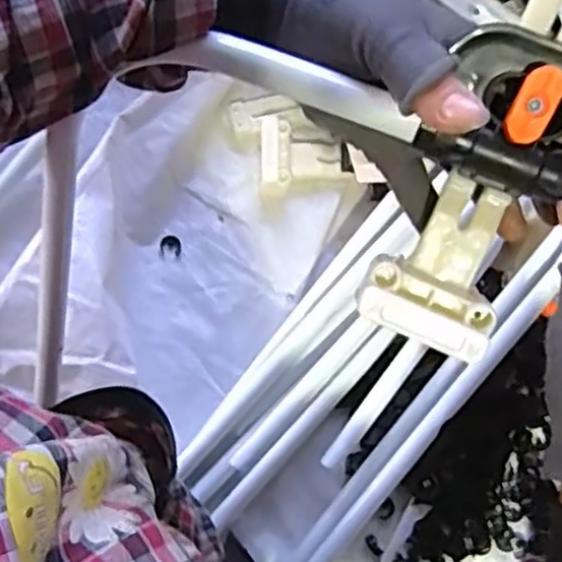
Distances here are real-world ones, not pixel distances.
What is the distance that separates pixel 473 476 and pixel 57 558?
0.472m

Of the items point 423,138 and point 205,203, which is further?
point 205,203

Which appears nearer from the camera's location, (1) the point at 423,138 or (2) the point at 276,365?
(1) the point at 423,138

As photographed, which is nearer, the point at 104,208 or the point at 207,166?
the point at 104,208

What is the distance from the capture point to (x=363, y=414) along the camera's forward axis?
1.902ft

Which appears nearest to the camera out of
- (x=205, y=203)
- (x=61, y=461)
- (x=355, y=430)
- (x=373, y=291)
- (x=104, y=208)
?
(x=61, y=461)

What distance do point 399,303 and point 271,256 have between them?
366 millimetres

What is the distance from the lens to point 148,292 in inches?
26.77

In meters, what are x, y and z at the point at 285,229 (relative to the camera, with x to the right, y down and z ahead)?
(0.004, -0.047, 0.703)

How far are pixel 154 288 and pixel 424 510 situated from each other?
0.307 m

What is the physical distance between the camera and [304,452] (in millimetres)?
628

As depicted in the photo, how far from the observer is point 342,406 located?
62.2 cm

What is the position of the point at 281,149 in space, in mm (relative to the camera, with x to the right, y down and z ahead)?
(0, -118, 696)

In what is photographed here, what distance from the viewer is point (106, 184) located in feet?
2.132

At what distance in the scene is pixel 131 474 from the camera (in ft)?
0.952

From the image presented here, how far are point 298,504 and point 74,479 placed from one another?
15.99 inches

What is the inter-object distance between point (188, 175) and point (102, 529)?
491 millimetres

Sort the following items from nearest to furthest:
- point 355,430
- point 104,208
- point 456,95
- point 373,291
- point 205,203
point 456,95
point 373,291
point 355,430
point 104,208
point 205,203

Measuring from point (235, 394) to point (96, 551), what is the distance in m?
0.376

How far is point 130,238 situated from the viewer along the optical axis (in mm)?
681

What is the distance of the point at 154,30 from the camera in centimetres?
31.1

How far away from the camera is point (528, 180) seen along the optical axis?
31.7 centimetres

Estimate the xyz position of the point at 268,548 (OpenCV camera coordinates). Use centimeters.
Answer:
(-1.0, 22.5, 61.5)
